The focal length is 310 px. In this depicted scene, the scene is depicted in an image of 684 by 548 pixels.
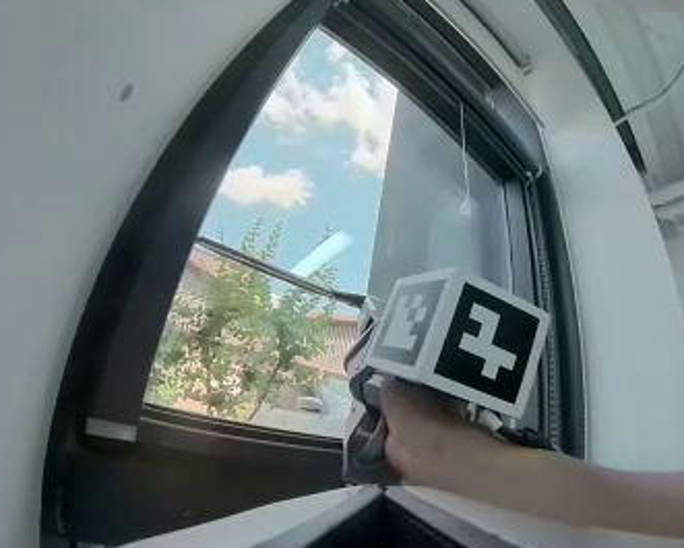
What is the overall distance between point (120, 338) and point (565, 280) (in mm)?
792

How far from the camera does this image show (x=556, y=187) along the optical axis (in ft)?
2.57

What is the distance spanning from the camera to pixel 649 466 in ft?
1.08

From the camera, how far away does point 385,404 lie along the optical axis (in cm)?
20.0

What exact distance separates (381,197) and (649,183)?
196.7 cm

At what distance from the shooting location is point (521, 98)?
81.7 cm

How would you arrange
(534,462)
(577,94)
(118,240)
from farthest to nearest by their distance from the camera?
(577,94), (118,240), (534,462)

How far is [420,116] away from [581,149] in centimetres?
48.6

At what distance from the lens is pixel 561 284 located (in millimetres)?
624

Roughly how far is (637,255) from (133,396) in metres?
0.86

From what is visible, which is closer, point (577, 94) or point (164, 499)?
point (164, 499)

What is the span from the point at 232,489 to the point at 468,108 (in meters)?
0.81

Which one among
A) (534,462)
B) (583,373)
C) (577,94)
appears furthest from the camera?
(577,94)

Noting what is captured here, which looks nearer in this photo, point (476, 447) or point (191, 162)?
point (476, 447)

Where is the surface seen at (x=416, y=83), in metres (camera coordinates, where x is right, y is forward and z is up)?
(0.153, 0.646, 0.425)

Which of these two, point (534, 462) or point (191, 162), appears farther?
point (191, 162)

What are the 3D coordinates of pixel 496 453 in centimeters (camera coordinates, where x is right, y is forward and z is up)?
(8.3, 13.6, -9.5)

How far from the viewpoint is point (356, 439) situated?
0.21 m

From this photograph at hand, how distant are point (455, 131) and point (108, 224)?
0.79 meters

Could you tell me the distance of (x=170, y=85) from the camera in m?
0.21

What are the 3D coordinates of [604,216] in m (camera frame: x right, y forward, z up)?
(0.632, 0.622, 0.170)

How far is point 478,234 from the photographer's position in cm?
79.0

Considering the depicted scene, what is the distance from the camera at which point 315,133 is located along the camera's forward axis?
572 mm
